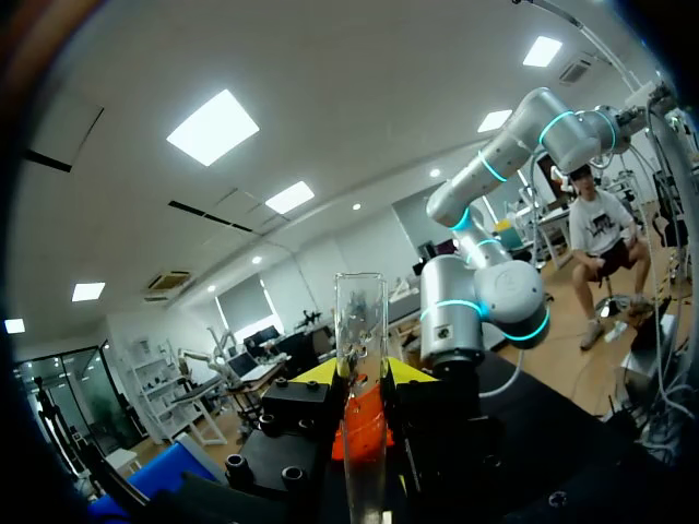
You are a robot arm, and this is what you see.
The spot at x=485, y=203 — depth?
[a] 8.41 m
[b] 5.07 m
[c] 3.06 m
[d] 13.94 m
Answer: [b]
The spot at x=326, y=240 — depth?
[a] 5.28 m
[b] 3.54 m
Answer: [a]
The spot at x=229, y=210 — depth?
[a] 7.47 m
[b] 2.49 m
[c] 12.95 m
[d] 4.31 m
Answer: [b]
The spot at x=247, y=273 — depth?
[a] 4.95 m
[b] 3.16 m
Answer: [a]
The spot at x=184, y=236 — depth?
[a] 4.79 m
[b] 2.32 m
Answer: [b]
